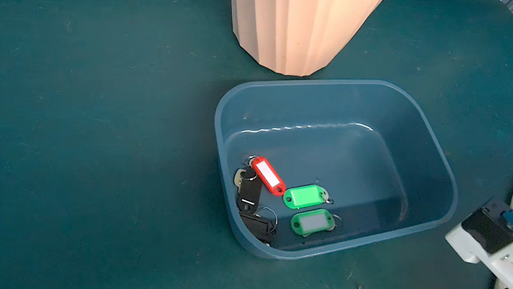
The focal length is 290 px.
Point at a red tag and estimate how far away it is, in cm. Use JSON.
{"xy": [268, 175], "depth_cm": 30.3}
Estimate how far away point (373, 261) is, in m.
0.31
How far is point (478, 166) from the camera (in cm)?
40.5
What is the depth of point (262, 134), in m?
0.33
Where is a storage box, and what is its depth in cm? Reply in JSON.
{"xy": [438, 161], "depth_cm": 31.9}
